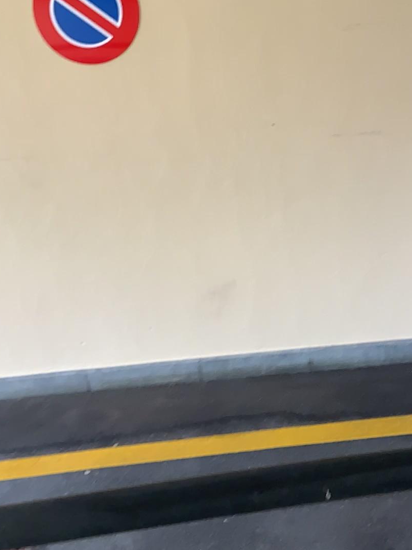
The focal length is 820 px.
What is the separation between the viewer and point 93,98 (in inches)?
159

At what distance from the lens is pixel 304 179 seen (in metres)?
4.22

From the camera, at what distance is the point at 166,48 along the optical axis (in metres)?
3.94

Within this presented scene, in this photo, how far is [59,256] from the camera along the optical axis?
14.3ft

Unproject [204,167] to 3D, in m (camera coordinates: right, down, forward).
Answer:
(-0.01, -0.55, 4.19)

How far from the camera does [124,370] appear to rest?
4586mm

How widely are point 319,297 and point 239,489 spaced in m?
3.72

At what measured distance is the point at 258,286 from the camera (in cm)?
445

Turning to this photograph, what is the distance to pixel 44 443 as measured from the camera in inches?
169

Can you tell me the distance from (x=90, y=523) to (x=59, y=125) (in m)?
3.52

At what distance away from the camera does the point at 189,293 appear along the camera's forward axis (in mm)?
4462

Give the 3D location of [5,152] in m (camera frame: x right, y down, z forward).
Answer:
(-1.00, -0.62, 4.14)

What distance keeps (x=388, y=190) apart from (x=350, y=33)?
85 cm

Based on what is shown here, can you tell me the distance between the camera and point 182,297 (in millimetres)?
4469

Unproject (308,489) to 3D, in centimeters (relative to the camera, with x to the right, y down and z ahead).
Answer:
(10, 21, 80)
